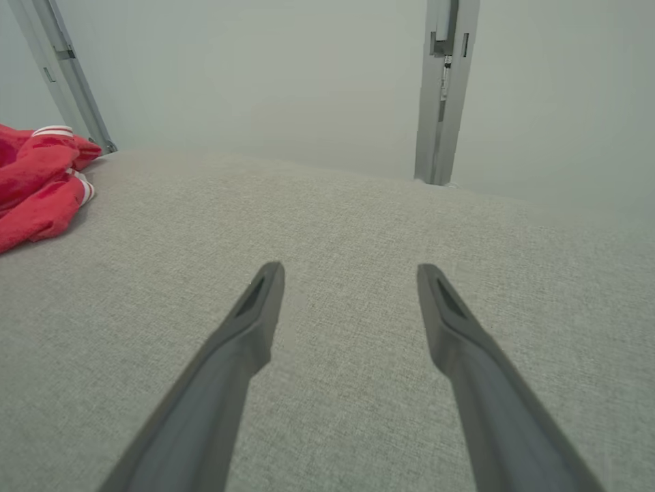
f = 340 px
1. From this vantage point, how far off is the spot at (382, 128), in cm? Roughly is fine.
67 cm.
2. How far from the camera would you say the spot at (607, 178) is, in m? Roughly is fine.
0.54 m.
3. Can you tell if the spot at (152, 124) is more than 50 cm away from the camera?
Yep.
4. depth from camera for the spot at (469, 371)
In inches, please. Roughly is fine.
3 in.
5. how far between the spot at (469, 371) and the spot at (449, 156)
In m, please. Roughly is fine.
0.64 m.
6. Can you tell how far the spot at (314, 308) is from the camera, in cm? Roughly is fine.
23 cm.
